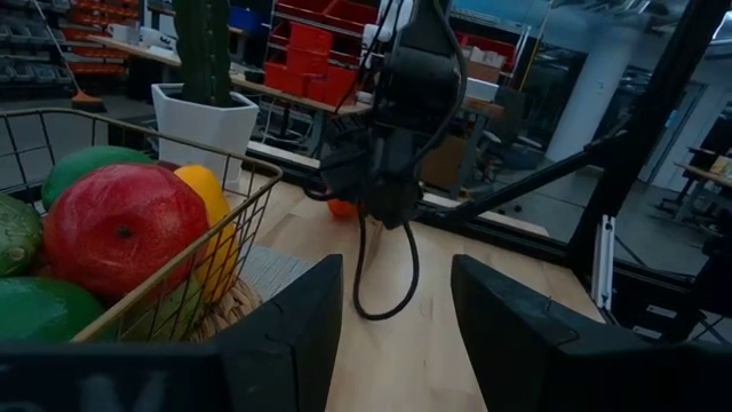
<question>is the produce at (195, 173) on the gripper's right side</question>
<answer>no</answer>
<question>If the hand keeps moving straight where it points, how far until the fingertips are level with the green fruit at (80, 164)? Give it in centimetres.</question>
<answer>About 15.8 centimetres, forward only.</answer>
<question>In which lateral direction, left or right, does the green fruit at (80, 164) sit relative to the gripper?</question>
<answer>Going by the photo, left.</answer>
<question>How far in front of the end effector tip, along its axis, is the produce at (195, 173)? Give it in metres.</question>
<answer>0.194 metres forward.</answer>
